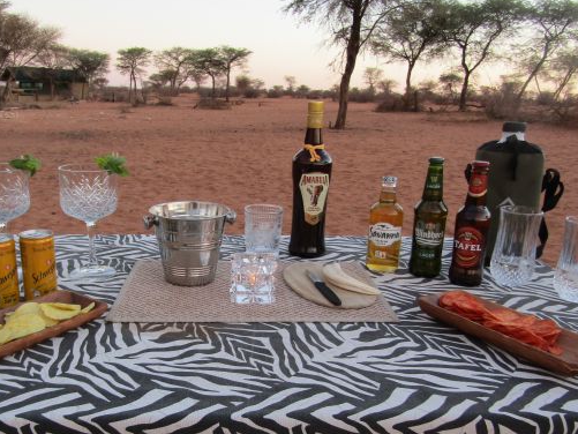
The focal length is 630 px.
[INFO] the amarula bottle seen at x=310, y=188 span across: 0.07 meters
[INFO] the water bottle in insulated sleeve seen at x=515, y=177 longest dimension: 0.29 meters
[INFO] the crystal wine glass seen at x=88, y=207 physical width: 0.10 meters
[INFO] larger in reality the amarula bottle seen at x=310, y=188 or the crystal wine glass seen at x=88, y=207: the amarula bottle
